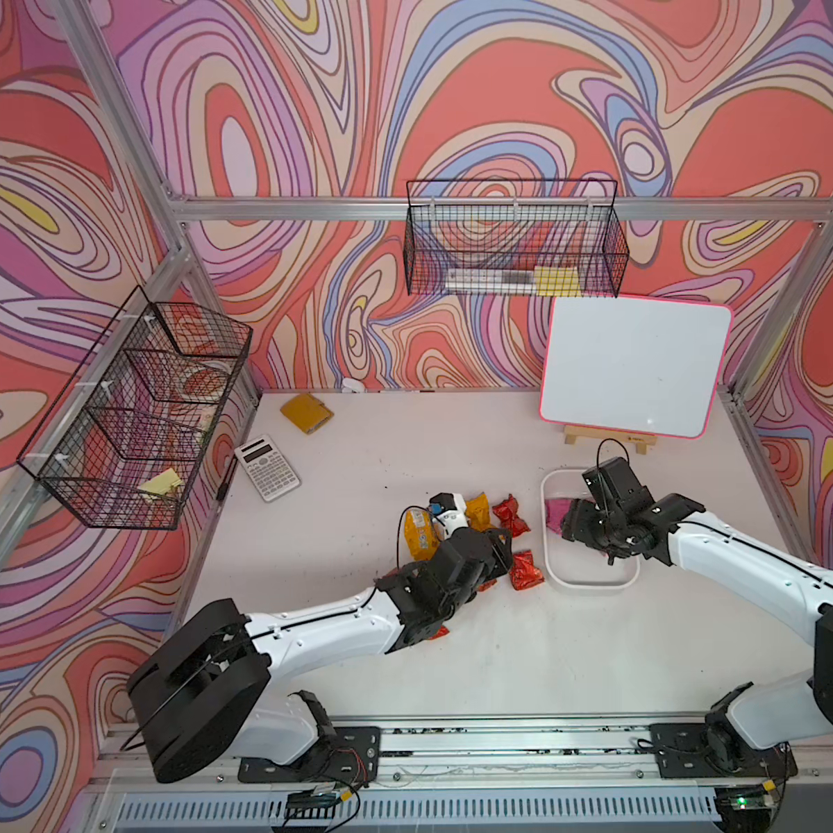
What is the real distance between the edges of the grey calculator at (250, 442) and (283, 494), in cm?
15.6
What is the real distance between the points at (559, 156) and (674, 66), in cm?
20.4
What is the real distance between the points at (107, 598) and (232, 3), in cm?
88.7
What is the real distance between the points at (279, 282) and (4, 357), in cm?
51.7
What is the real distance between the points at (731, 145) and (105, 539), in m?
1.165
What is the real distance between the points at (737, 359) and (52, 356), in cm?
130.6
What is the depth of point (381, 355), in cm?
118.8
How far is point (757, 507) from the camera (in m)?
1.032
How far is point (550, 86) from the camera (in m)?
0.799
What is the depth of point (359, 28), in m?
0.741
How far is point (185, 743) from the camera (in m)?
0.410
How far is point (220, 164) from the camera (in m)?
0.869
